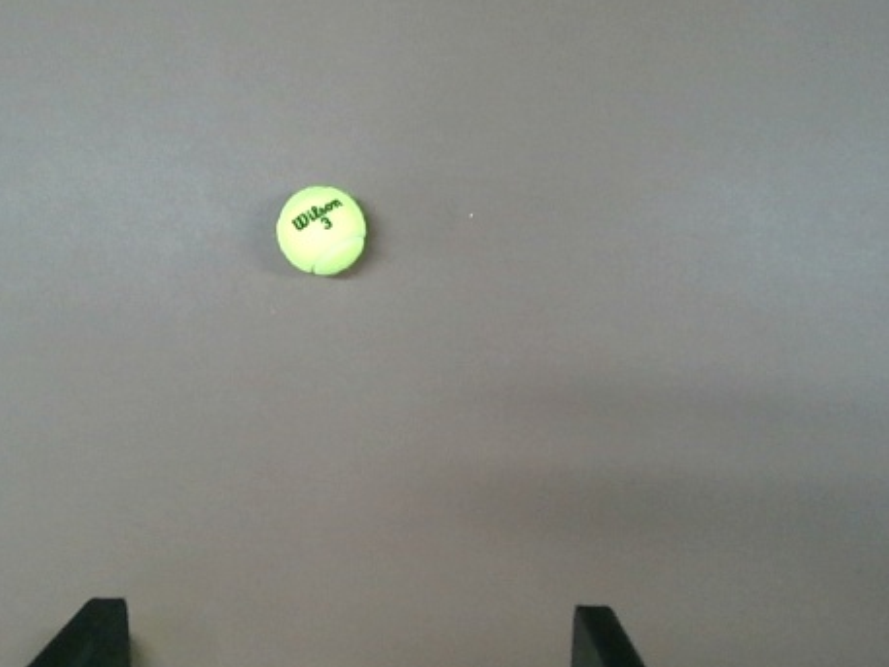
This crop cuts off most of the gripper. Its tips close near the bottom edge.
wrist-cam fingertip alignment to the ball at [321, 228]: 4.9 centimeters to the left and 12.7 centimeters up
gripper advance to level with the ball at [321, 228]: 41.7 centimeters
